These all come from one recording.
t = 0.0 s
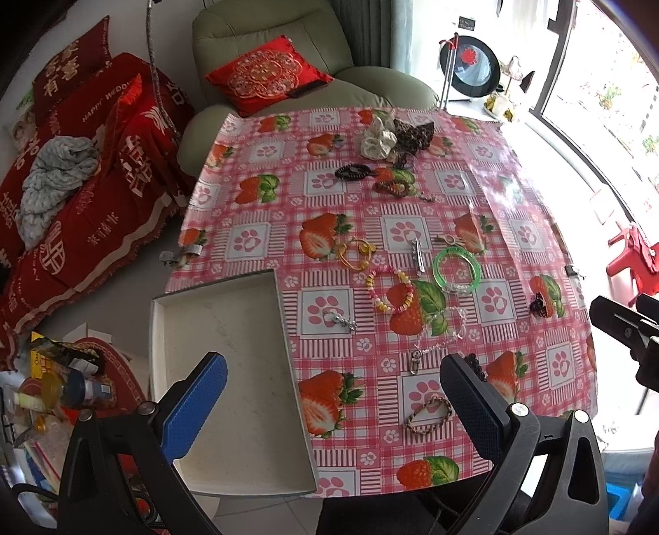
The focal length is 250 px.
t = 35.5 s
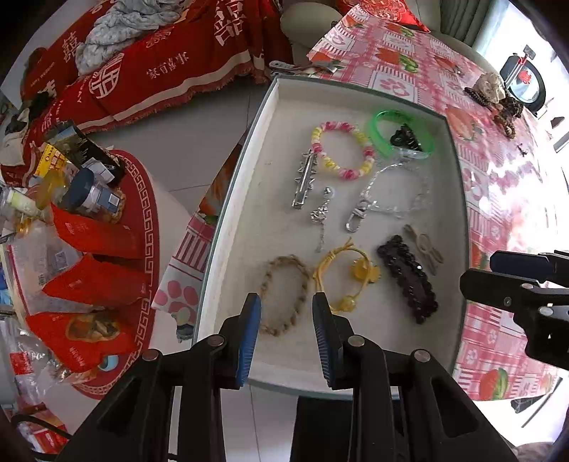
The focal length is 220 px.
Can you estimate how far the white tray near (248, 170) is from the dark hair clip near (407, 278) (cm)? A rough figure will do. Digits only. 17
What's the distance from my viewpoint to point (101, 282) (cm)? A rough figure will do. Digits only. 25
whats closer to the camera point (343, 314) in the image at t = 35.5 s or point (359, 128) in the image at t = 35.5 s point (343, 314) in the image at t = 35.5 s
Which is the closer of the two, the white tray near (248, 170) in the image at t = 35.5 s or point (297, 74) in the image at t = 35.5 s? white tray near (248, 170) in the image at t = 35.5 s
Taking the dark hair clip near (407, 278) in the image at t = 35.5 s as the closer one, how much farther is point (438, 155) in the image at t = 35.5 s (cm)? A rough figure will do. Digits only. 3
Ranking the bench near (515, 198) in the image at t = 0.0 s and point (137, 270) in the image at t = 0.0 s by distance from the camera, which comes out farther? point (137, 270) in the image at t = 0.0 s
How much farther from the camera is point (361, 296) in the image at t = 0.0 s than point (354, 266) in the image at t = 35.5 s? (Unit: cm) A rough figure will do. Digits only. 18
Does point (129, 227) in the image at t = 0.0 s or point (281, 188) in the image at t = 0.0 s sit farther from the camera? point (129, 227) in the image at t = 0.0 s
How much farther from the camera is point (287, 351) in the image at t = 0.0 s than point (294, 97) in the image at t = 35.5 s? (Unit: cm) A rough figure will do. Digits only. 7
